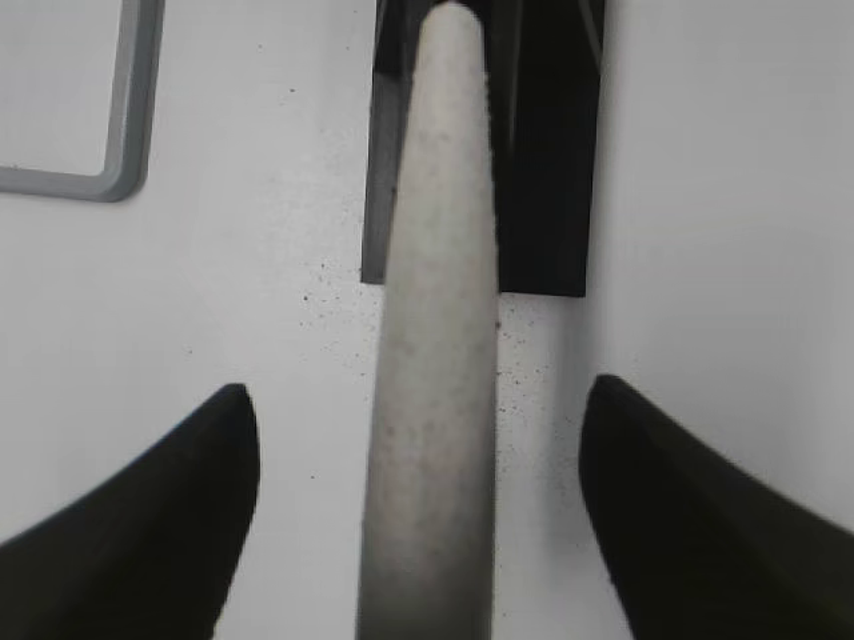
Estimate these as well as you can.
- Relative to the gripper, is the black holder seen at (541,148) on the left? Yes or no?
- no
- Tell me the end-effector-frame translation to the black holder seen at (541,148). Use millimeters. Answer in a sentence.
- Using the gripper's own axes, the move from the fingertips to the black holder seen at (541,148) is 43 millimetres right, 26 millimetres up and 123 millimetres forward.
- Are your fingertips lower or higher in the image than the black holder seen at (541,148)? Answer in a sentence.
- The fingertips are lower in the image.
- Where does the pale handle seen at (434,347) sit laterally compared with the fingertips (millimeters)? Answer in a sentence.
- In the left-right direction, the pale handle seen at (434,347) is displaced from the claw by 1 millimetre right.
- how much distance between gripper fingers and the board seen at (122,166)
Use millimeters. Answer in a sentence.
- The distance separating the board seen at (122,166) from the fingertips is 176 millimetres.
